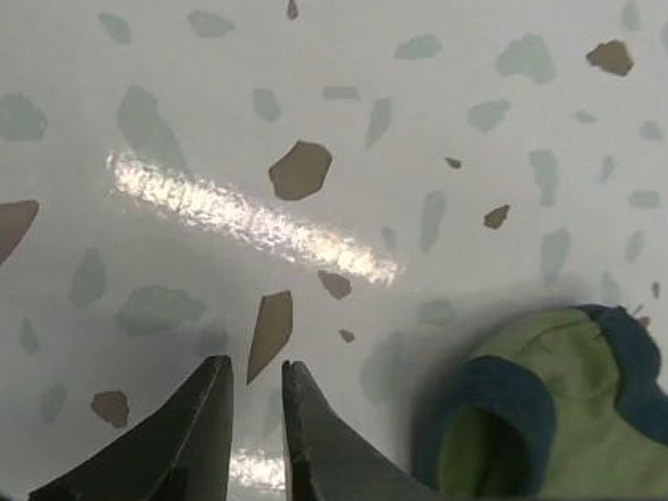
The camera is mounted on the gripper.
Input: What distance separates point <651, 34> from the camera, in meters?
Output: 0.216m.
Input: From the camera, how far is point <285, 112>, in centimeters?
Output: 16.5cm.
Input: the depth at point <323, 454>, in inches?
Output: 3.5in.
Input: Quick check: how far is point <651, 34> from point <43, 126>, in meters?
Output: 0.195m.
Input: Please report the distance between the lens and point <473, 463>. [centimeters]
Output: 18.9cm.
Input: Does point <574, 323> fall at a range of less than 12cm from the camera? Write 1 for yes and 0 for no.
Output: 0
